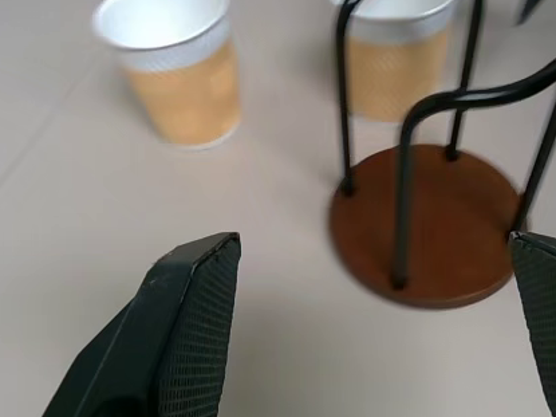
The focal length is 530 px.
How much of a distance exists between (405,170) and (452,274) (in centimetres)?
8.5

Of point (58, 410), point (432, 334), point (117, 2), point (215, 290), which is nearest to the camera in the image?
point (58, 410)

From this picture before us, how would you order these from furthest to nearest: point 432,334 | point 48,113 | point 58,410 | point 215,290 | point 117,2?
point 48,113 → point 117,2 → point 432,334 → point 215,290 → point 58,410

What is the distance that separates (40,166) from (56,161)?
1.1 cm

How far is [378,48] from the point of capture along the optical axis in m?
0.288

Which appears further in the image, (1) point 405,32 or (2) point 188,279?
(1) point 405,32

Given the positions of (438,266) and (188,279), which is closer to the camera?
(188,279)

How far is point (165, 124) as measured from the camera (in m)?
0.334

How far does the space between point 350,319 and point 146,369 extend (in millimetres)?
205

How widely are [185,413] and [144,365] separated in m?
0.012

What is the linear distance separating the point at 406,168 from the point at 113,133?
23.8cm

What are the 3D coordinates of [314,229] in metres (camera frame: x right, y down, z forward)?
(0.020, 0.012, 0.293)

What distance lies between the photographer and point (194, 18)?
1.071 ft

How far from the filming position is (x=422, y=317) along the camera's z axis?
253 millimetres

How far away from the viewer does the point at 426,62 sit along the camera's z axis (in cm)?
29.9

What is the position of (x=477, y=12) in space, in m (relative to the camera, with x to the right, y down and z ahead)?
(0.088, -0.086, 0.225)

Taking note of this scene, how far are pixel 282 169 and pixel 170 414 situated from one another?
0.263m

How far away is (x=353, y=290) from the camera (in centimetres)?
26.8

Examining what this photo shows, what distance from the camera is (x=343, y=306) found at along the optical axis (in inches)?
10.36

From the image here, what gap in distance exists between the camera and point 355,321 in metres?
0.258

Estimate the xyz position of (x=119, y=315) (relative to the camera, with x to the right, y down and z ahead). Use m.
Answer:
(-0.021, 0.014, 0.072)

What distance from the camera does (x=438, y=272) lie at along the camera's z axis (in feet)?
0.840

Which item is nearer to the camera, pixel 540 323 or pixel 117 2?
pixel 540 323
